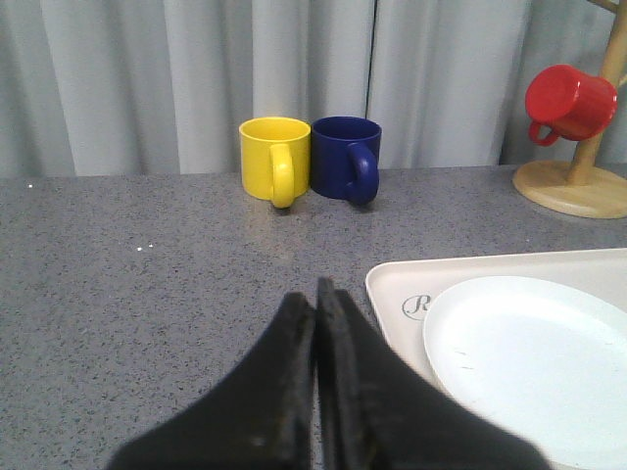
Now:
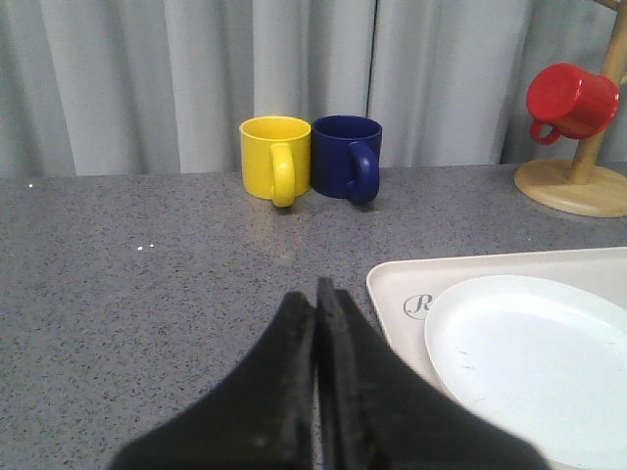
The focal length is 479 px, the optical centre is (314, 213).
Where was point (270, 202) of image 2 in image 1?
[270, 202]
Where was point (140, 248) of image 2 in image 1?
[140, 248]
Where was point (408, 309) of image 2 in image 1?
[406, 310]
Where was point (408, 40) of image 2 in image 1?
[407, 42]
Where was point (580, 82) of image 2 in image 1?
[578, 84]
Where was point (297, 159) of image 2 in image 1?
[296, 159]
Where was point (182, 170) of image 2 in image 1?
[182, 171]
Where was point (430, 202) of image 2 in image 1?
[429, 203]
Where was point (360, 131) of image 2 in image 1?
[359, 132]
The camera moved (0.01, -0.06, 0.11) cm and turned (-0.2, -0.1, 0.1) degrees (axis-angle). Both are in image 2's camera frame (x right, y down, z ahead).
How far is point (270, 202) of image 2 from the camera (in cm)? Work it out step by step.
Same point in image 1: (270, 202)
Lens distortion: small
Corrected for the turn = (270, 202) rotated by (0.2, 0.1, -0.1) degrees = (271, 200)
Parallax in y = 200 - 202 = -2 px, too small to triangulate
Estimated depth ≈ 59.3 cm
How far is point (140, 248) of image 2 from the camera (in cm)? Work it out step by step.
Same point in image 1: (140, 248)
Lens distortion: small
Corrected for the turn = (140, 248) rotated by (0.2, 0.1, -0.1) degrees = (141, 247)
Parallax in x = 141 - 140 = 1 px, too small to triangulate
Estimated depth ≈ 50.0 cm
